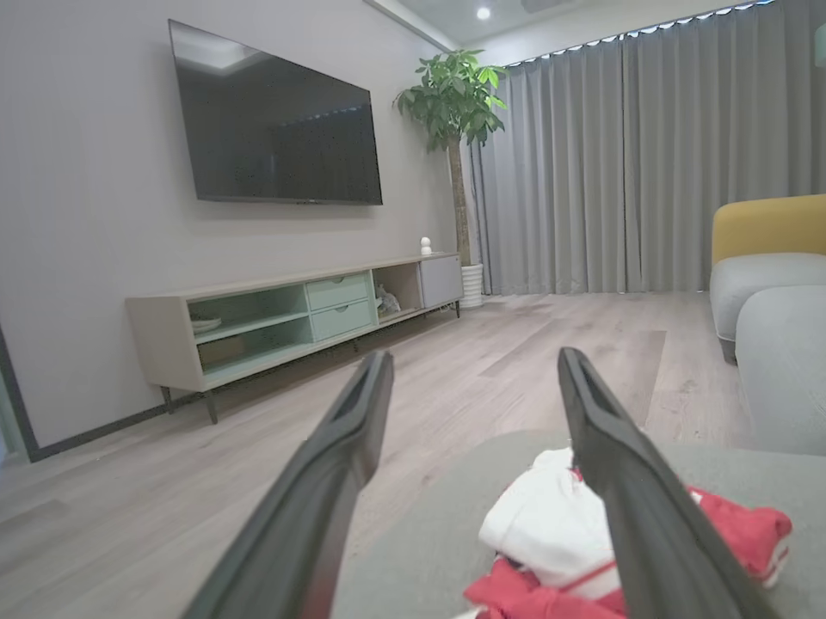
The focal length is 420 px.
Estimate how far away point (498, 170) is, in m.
3.91
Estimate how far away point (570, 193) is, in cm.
367.0
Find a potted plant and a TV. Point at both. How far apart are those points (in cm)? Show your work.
Potted plant: pixel (451, 101), depth ~ 303.1 cm
TV: pixel (279, 119), depth ~ 209.1 cm
Gap in the image plane ~ 100.8 cm
Depth gap = 303.1 - 209.1 = 94.0 cm
Total distance = sqrt(gap in the image plane**2 + depth gap**2) = sqrt(100.8**2 + 94.0**2) = 137.8 cm
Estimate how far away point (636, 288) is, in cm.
359.5
